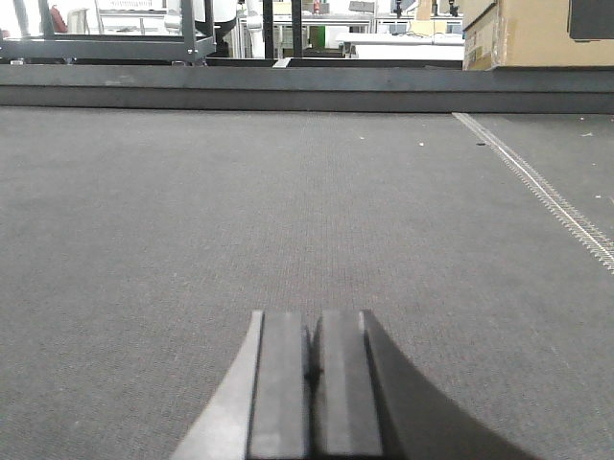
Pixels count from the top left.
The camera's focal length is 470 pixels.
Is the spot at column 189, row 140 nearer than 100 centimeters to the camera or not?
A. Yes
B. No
A
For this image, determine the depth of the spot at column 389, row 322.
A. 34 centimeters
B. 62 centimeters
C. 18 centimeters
A
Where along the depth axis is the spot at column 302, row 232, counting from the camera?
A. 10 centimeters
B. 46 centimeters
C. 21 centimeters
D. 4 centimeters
B
